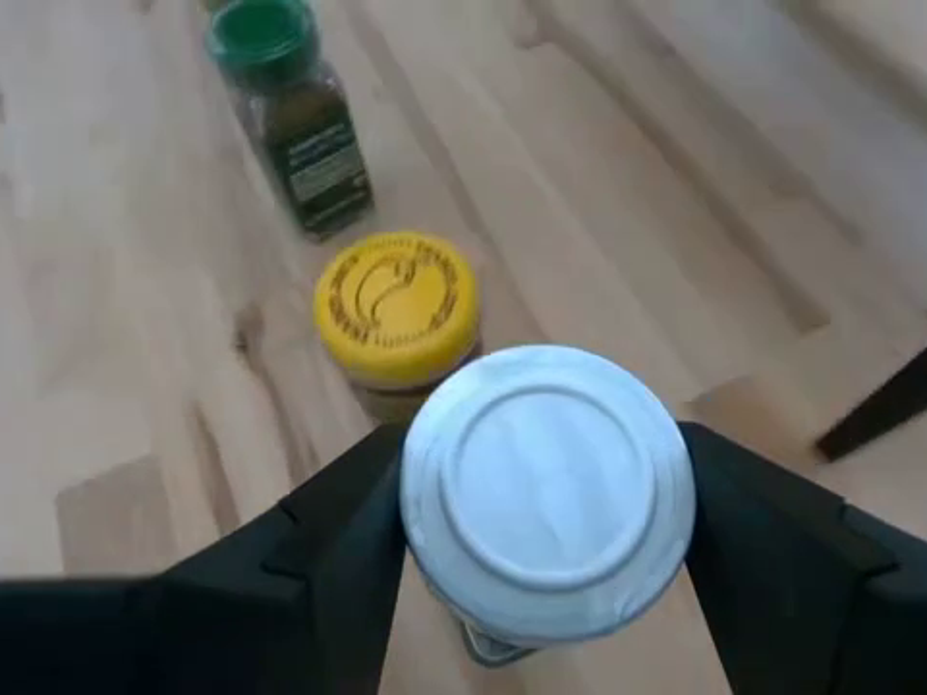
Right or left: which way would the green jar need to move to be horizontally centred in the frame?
right
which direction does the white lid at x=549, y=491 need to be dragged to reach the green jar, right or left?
left
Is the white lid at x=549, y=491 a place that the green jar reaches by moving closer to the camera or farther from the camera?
closer
